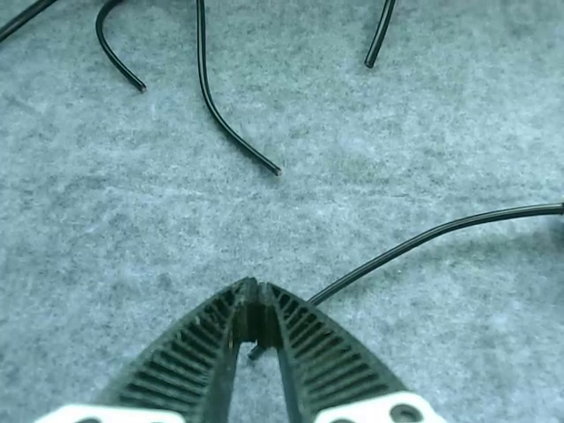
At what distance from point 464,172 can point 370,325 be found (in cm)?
7.9

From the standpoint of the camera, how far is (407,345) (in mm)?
143

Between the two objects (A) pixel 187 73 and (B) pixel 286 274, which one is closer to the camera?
(B) pixel 286 274

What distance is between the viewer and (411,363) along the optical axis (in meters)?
0.141

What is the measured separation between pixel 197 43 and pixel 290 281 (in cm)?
13.3

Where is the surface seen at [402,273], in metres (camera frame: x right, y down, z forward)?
(0.043, 0.024, 0.155)

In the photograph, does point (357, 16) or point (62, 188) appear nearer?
point (62, 188)

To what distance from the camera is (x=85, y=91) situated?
0.205 meters

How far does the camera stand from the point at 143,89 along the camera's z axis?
0.665 feet

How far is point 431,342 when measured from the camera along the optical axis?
14.4cm

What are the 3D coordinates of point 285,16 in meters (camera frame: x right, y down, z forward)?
(-0.004, -0.109, 0.223)

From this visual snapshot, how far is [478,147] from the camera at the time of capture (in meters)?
0.178

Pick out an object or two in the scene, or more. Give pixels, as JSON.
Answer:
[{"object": "thin black cable", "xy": [414, 242]}]

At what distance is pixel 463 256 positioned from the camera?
15.7 cm

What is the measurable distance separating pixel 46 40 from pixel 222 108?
0.117 m

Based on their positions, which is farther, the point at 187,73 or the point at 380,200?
the point at 187,73

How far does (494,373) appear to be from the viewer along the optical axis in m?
0.138

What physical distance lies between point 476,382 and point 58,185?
0.188 meters
